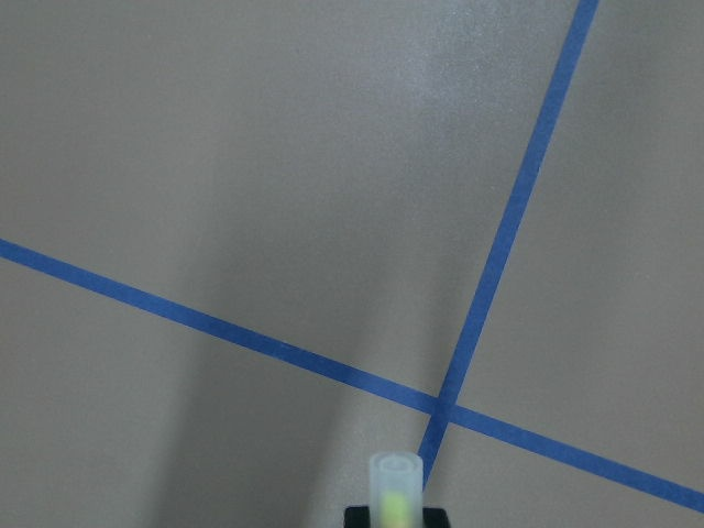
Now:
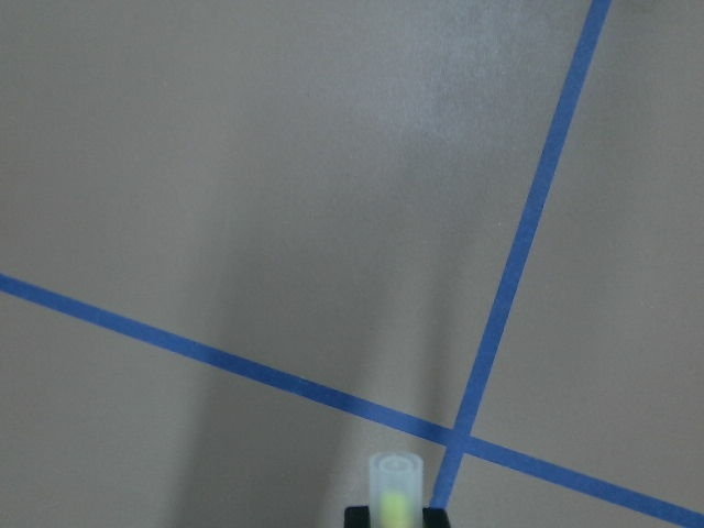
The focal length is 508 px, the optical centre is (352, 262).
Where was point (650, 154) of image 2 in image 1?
[649, 119]
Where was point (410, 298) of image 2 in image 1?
[398, 263]
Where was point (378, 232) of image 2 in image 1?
[367, 194]
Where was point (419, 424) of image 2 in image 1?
[404, 391]
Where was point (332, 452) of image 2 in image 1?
[315, 419]
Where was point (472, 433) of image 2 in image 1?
[457, 402]
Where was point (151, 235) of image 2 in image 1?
[133, 193]
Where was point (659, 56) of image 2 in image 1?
[661, 18]
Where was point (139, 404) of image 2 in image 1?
[118, 365]
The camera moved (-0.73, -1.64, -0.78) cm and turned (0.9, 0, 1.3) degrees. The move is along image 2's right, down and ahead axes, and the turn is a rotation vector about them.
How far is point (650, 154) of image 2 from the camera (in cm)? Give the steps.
In image 1: (649, 119)
Lens distortion: small
Corrected for the turn = (649, 119) rotated by (-0.9, 0, -1.3) degrees = (644, 121)
Disparity in y = 121 - 154 = -33 px
Pixels from centre = 121 - 262 = -141 px
Depth = (focal length · move down - pixels from centre · move ahead) / disparity = (508 · (-1.64) - (-141) · (-0.78)) / (-33) = (-833.12 - 109.98) / (-33) = -943.1 / (-33) = 28.6 cm
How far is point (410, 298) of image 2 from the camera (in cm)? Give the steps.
In image 1: (398, 263)
Lens distortion: small
Corrected for the turn = (398, 263) rotated by (-0.9, 0, -1.3) degrees = (398, 270)
Disparity in y = 270 - 298 = -28 px
Pixels from centre = 270 - 262 = 8 px
Depth = (focal length · move down - pixels from centre · move ahead) / disparity = (508 · (-1.64) - 8 · (-0.78)) / (-28) = (-833.12 - (-6.24)) / (-28) = -826.88 / (-28) = 29.5 cm
